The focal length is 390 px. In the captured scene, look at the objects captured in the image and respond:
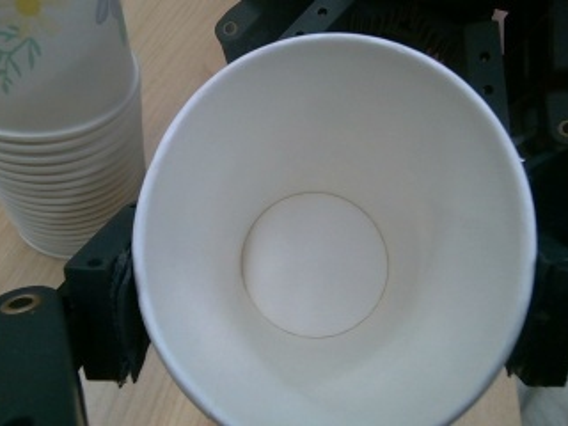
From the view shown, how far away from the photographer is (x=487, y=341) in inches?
2.80

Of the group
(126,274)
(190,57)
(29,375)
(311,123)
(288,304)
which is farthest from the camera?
(190,57)

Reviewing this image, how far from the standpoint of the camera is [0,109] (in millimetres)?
121

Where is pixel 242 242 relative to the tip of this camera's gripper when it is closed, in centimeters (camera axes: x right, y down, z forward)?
(-1.8, 0.7, 0.6)

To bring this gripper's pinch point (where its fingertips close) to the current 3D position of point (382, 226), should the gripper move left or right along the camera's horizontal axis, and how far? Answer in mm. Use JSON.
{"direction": "right", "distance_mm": 23}

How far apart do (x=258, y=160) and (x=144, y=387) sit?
138mm

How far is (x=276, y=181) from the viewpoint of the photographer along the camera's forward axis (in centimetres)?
11.0

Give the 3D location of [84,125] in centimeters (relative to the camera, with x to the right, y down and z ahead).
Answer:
(-7.2, -3.2, 13.6)

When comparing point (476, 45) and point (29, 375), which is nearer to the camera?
point (29, 375)

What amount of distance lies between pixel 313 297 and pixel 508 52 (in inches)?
3.34

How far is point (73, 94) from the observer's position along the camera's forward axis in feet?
0.413

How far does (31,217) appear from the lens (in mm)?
171

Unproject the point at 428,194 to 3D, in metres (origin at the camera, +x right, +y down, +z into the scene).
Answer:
(0.034, -0.004, 0.091)

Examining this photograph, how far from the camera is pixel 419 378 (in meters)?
0.074

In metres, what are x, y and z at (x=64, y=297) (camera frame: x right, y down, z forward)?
(-0.039, 0.015, 0.067)

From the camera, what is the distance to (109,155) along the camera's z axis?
0.511ft

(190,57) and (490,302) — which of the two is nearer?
(490,302)

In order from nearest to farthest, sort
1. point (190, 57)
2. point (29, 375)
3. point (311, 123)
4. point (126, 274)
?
1. point (29, 375)
2. point (126, 274)
3. point (311, 123)
4. point (190, 57)

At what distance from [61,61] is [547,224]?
38.6 centimetres

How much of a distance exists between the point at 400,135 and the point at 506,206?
1.08 inches

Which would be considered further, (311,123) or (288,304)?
(288,304)

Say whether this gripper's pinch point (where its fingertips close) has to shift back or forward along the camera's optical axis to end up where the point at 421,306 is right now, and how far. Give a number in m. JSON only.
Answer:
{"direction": "back", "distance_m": 0.022}

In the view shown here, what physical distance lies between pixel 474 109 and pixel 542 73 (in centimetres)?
5.5

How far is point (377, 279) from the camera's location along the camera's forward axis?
0.113 meters

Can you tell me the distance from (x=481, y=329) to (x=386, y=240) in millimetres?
43

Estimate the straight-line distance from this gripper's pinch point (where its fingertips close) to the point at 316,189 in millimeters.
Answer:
14

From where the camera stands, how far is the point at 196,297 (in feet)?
0.273
